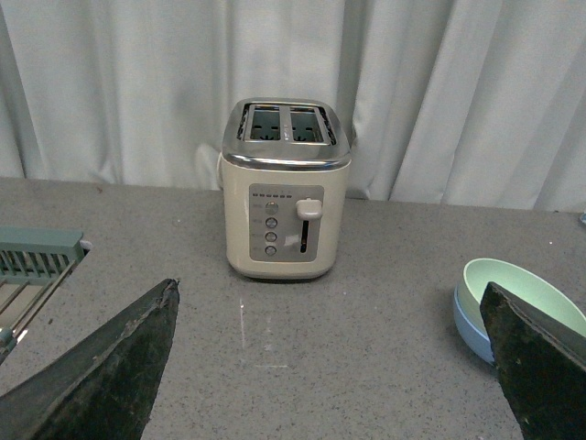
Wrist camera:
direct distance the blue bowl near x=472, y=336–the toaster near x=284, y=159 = 27.5 cm
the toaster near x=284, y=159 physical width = 14.2 cm
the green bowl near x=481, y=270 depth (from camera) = 43.5 cm
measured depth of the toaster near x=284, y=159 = 39.3 cm
